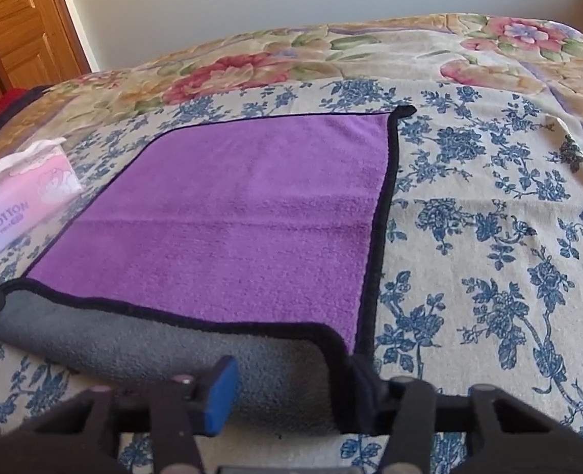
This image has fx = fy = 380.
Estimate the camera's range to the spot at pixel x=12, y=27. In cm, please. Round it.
About 118 cm from the camera.
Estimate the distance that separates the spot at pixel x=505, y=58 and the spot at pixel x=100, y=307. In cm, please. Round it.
Close to 72 cm.
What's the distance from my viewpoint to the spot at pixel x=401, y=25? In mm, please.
Looks like 712 mm.
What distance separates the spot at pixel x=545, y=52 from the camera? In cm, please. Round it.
Looks like 56 cm.
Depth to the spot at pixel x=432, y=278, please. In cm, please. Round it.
Approximately 21 cm.
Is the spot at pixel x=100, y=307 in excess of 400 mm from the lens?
nope
